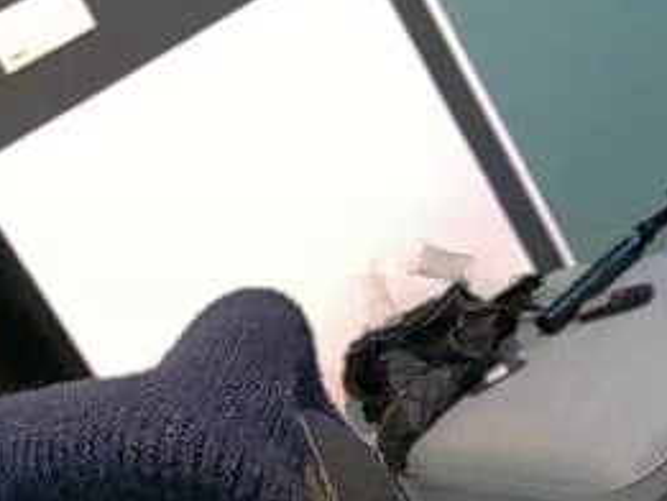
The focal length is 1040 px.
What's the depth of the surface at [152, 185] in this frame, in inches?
About 57.2 in from the camera.

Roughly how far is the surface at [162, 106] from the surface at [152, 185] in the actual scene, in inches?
Just about 4.7 in.

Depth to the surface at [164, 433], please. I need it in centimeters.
Somewhere near 8.3 cm.

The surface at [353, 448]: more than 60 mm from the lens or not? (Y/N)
Y

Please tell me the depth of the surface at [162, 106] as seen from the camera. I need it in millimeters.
Approximately 1479 mm.

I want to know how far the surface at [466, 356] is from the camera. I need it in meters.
Estimated at 1.509 m.

